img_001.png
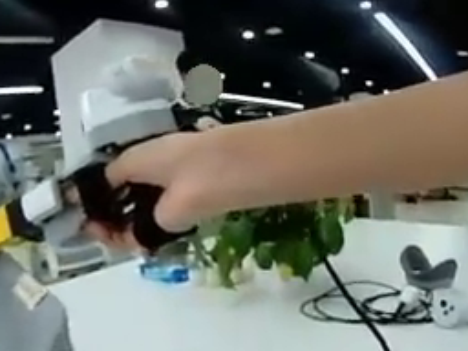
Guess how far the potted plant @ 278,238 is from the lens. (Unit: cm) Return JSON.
{"value_cm": 84.2}
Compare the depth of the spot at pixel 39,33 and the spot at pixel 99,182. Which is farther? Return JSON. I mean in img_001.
{"value": "spot at pixel 39,33"}
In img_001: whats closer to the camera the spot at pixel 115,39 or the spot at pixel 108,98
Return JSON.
{"value": "spot at pixel 108,98"}
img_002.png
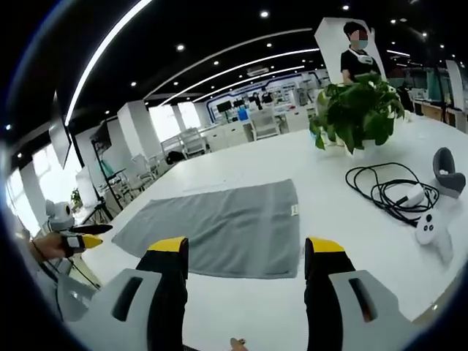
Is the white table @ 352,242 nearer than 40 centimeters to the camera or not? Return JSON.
{"value": true}
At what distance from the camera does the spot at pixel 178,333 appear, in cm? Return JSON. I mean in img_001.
{"value_cm": 70.3}
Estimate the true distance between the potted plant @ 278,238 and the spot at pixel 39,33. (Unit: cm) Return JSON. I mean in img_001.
{"value_cm": 394.1}
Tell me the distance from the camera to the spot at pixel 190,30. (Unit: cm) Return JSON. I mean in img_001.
{"value_cm": 448.9}
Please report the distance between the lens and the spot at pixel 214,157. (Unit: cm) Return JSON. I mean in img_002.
{"value_cm": 112.3}
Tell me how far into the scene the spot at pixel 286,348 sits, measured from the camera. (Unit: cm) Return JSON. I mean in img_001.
{"value_cm": 62.8}
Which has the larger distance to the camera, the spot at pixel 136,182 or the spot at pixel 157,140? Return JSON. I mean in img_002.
{"value": "spot at pixel 157,140"}
